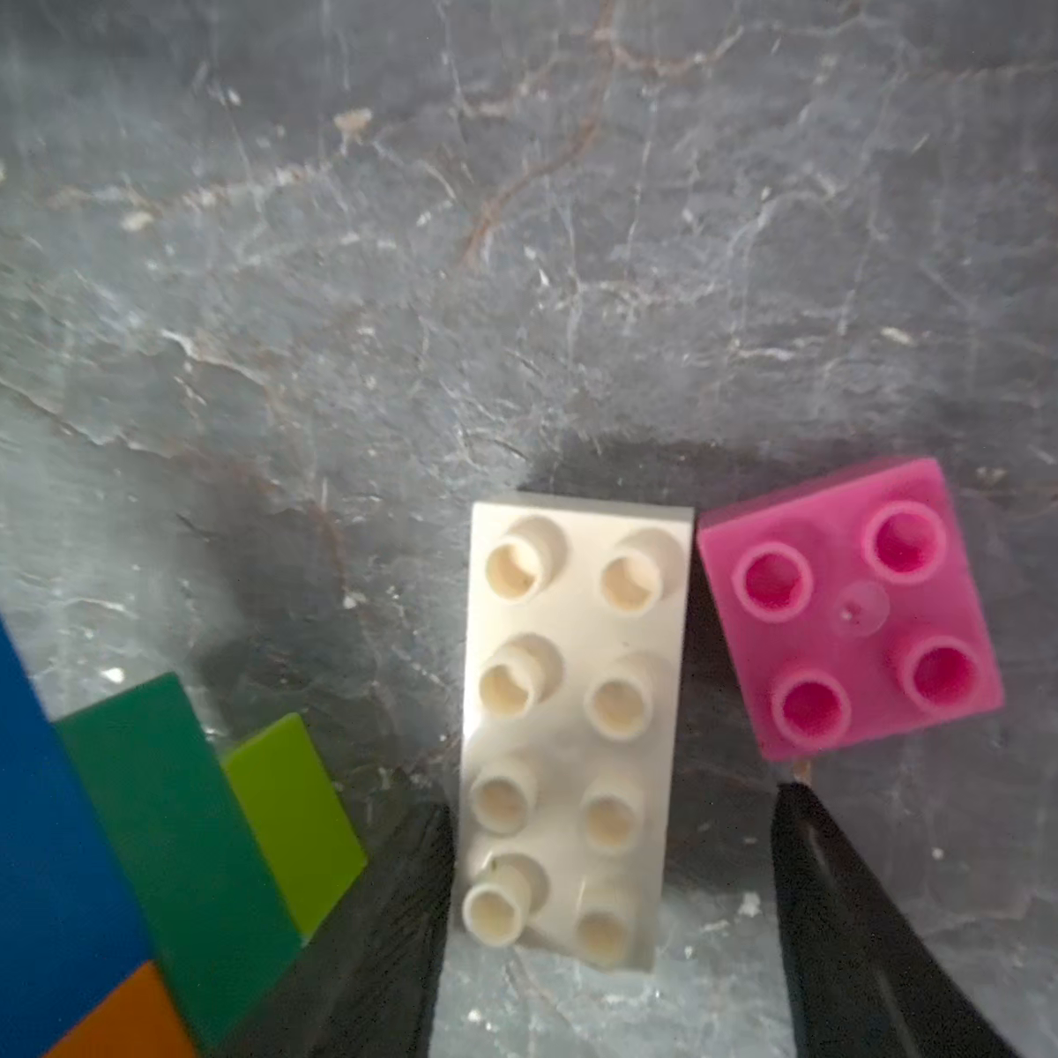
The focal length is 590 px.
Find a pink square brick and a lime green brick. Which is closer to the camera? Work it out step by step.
Pink square brick: pixel (853, 608), depth ~ 7.8 cm
Lime green brick: pixel (290, 815), depth ~ 10.5 cm
Comparison: 7.8 < 10.5
Closer: pink square brick
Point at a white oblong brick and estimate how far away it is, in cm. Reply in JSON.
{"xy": [572, 725], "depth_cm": 8.5}
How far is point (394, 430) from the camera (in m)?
0.11
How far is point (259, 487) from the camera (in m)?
0.11
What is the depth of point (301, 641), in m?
0.11
